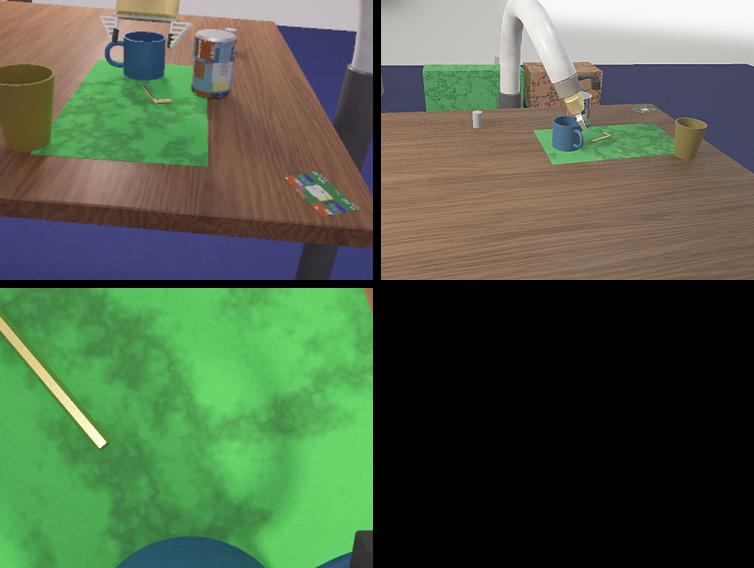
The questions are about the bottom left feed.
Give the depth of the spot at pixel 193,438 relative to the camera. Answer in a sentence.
Measured from the camera, the spot at pixel 193,438 is 177 mm away.
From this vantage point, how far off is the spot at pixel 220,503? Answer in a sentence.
The z-distance from the camera to the spot at pixel 220,503 is 175 mm.
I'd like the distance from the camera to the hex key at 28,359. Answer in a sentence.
The estimated depth of the hex key at 28,359 from the camera is 175 mm.
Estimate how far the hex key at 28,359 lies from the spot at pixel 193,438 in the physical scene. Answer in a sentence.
A straight line from the spot at pixel 193,438 to the hex key at 28,359 would be 73 mm long.
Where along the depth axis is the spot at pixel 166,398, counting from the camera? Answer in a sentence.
The camera sees the spot at pixel 166,398 at a depth of 179 mm.
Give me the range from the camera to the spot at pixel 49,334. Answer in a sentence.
The camera is separated from the spot at pixel 49,334 by 181 mm.
